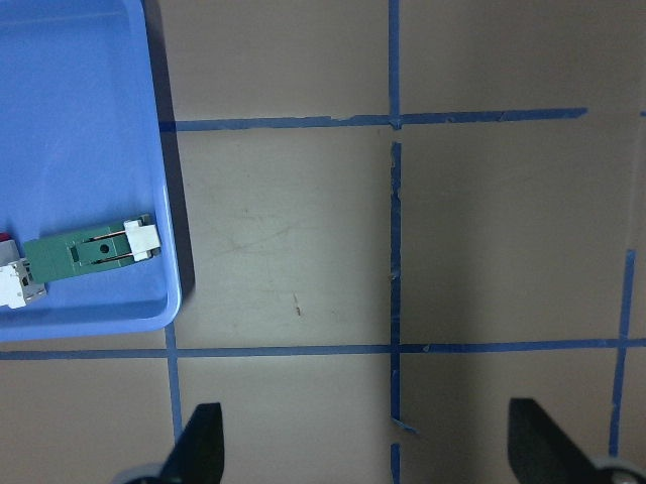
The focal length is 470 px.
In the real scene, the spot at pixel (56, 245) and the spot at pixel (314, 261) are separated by 25.2 centimetres, point to point.
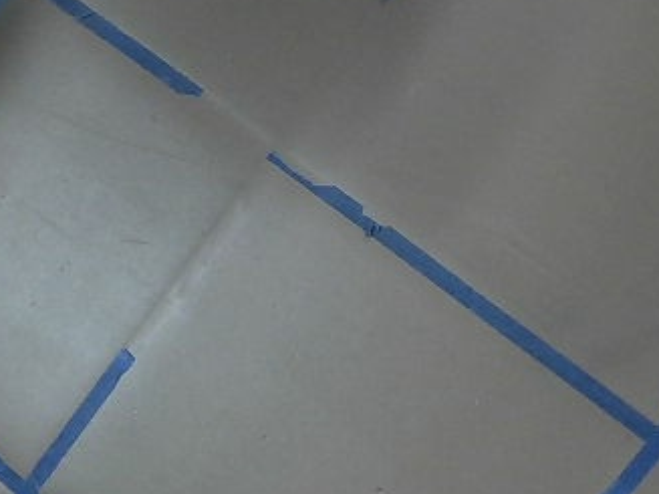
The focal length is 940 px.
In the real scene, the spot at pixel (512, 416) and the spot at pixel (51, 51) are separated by 32.5 centimetres, point to point.
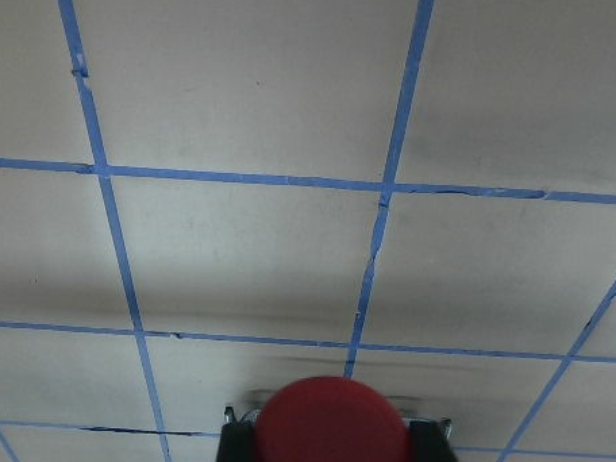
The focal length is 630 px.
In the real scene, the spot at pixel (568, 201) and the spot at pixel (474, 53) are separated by 17.3 centimetres, point to point.
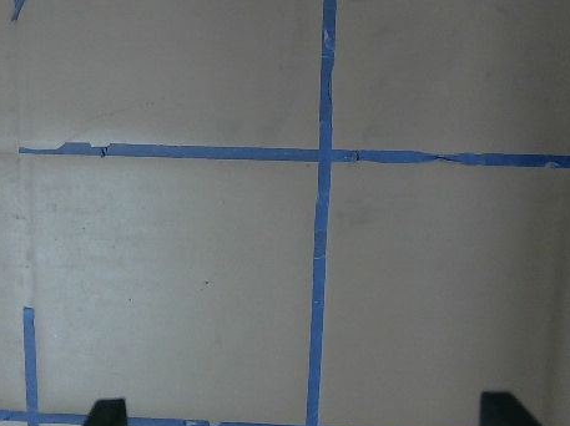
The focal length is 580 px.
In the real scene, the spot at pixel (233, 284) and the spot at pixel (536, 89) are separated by 28.6 centimetres, point to point.
